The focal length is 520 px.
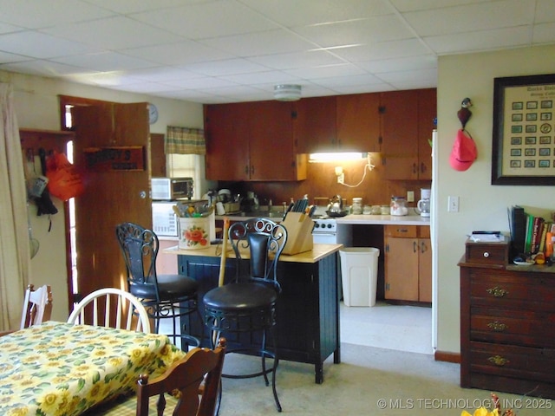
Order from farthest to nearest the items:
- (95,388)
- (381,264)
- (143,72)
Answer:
(381,264)
(143,72)
(95,388)

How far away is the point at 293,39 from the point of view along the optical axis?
3.02 meters

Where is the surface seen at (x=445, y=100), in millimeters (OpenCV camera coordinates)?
(1181, -754, 3674)

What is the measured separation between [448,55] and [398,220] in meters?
2.01

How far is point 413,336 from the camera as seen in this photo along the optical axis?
4.39 metres

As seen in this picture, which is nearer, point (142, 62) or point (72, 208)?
point (142, 62)

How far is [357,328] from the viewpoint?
4.62m

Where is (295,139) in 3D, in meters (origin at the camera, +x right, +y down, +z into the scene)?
(0.20, -0.78, 5.92)

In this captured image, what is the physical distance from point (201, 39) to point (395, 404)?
2444 millimetres

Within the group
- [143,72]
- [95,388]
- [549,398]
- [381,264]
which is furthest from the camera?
[381,264]

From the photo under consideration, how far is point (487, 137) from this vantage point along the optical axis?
361 cm

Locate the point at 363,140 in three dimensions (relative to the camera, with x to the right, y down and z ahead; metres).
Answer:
(0.93, -0.72, 5.62)

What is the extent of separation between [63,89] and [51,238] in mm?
1206

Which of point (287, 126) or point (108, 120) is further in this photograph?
point (287, 126)

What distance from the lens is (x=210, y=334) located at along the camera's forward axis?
3.59 meters

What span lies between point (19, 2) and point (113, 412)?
5.74 ft

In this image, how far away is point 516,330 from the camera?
10.5 ft

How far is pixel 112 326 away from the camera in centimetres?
429

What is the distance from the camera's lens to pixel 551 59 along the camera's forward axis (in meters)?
3.41

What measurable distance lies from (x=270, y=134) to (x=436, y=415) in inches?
149

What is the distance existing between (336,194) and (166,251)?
9.35 feet

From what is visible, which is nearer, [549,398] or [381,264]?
[549,398]

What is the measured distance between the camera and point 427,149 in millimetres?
5367
